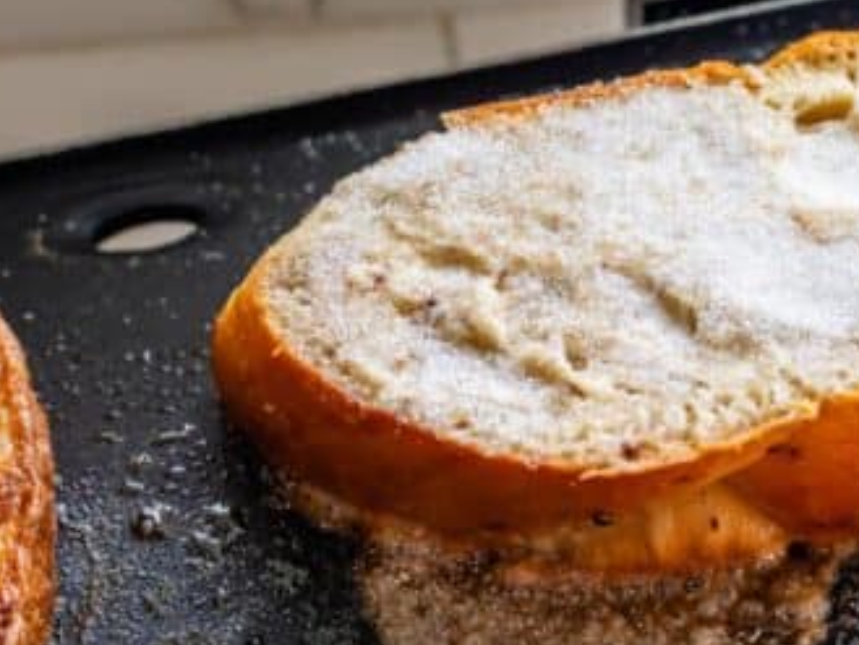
### Would you say the griddle handle hole or the brioche slice located at (771, 288) is farther from the camera? Return JSON.
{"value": "griddle handle hole"}

### Calculate the distance from the brioche slice located at (771, 288) to the griddle handle hole located at (147, 231). (in cm) Return JSON.
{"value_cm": 11}

